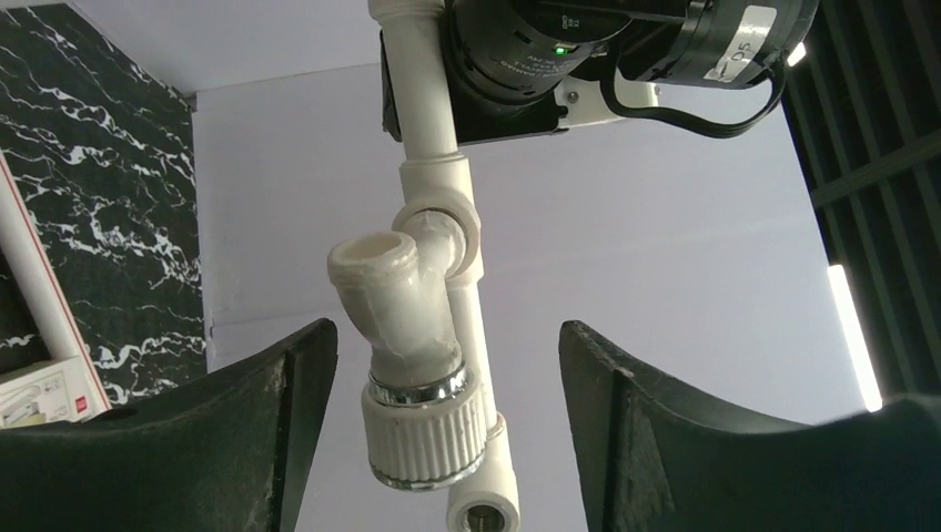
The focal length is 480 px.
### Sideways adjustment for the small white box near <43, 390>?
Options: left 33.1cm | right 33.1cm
left 33.1cm

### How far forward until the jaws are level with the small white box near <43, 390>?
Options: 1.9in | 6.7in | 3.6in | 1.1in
3.6in

